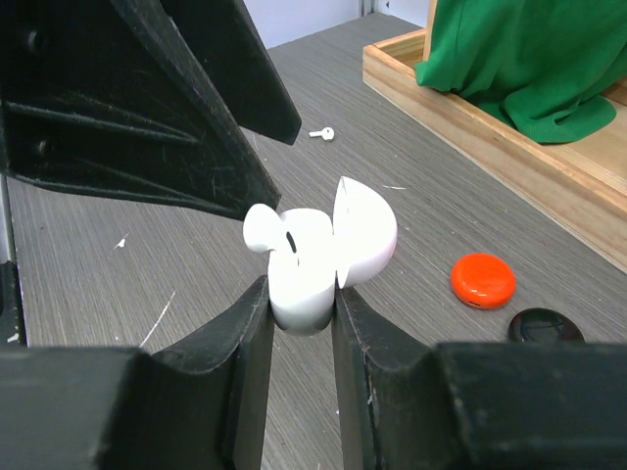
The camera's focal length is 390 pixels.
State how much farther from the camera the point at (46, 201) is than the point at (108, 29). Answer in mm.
around 358 millimeters
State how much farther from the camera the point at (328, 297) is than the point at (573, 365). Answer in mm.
around 80 millimeters
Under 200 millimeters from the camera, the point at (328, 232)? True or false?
true
